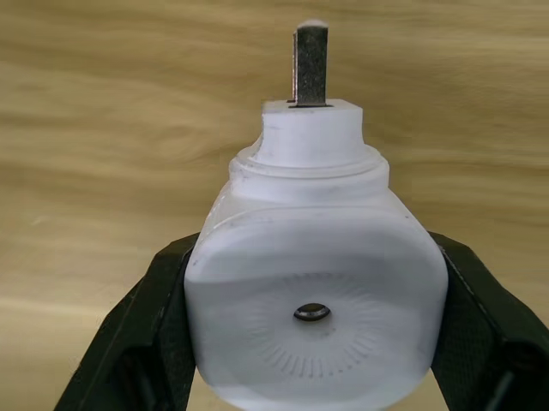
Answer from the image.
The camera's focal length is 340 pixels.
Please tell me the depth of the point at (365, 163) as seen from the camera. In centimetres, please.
Roughly 7.0 cm.
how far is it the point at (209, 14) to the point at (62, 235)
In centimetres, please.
That's roughly 10.3 cm.
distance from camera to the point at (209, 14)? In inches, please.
I'd estimate 4.4 in.
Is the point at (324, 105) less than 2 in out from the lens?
No
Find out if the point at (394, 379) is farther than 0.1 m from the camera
No
